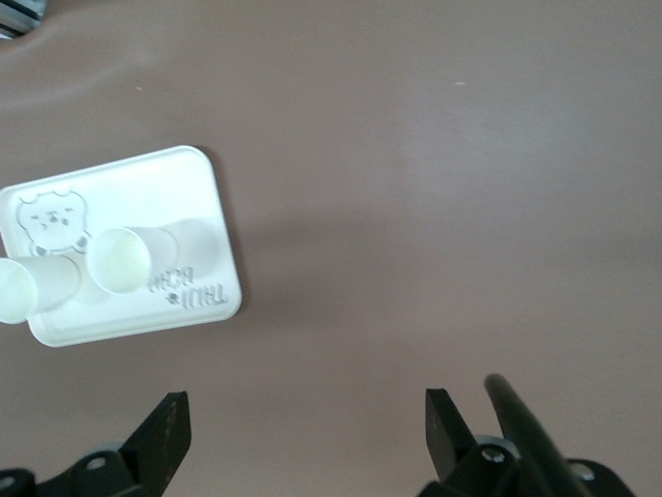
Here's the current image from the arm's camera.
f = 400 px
camera-nearest of the point at <540, 460> and the point at <163, 285> ... The point at <540, 460>.
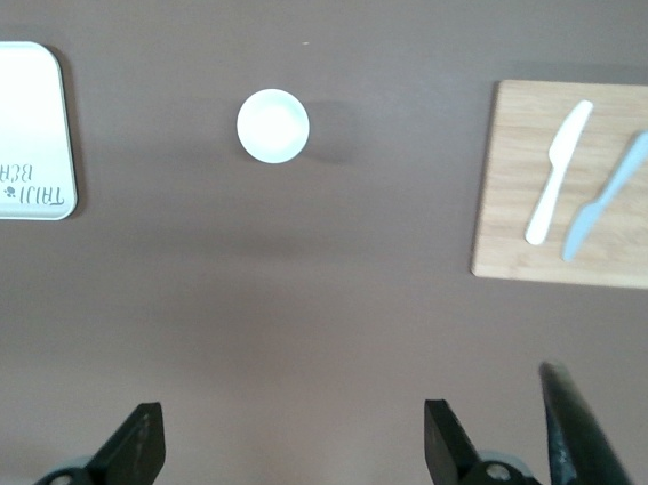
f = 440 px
camera-nearest of the point at <184, 365> and the point at <158, 77> ... The point at <158, 77>.
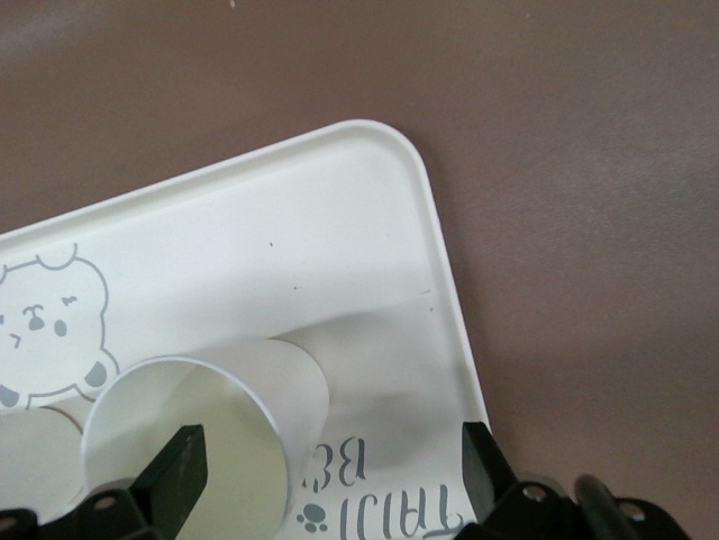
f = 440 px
camera-nearest of the point at <657, 398> and the point at <38, 111> ... The point at <657, 398>.
